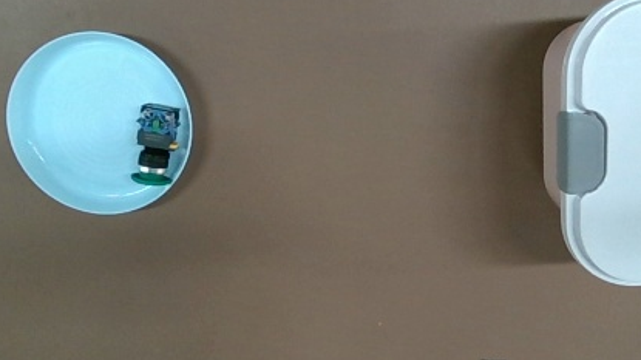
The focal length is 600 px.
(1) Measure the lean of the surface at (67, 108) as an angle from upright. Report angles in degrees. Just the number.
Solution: 88
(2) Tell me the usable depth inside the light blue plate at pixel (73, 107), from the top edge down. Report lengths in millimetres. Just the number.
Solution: 15
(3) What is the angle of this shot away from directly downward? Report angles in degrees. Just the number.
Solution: 15
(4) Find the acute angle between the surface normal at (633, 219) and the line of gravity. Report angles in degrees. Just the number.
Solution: 1
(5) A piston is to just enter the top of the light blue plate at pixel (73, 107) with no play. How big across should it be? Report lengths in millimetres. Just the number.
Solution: 172
